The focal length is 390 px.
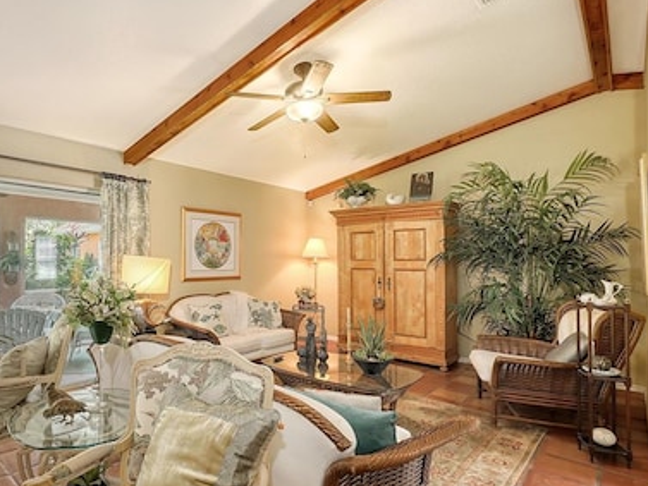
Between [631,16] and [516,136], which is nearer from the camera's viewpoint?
[631,16]

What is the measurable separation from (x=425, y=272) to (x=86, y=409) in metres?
3.90

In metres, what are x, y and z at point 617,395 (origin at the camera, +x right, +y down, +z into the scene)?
(2.62, 1.42, 4.03)

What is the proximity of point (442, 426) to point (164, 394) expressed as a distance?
1154 mm

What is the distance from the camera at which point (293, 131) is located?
4.40 m

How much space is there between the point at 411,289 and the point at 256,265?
2.06m

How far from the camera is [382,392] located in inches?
97.9

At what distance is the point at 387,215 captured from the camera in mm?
5090

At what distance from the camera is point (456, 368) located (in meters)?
4.87

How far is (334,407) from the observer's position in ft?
5.01

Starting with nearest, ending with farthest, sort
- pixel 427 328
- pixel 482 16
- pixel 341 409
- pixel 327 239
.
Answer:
pixel 341 409 → pixel 482 16 → pixel 427 328 → pixel 327 239

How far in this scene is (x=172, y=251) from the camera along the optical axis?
4346 mm

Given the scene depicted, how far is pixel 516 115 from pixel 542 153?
0.51 metres

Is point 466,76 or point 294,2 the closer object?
point 294,2

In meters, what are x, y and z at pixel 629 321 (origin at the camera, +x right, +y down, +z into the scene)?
(1.97, 0.54, 2.95)

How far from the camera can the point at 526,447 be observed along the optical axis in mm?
2871

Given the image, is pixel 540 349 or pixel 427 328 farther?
pixel 427 328

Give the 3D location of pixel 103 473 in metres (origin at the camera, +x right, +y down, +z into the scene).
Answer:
(-1.25, 1.30, 1.97)

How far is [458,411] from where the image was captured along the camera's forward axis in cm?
344

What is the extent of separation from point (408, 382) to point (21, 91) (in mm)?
3598

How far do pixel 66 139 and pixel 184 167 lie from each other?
134 centimetres

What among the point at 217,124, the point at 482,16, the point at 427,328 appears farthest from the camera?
the point at 427,328

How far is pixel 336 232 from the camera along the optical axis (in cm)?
609
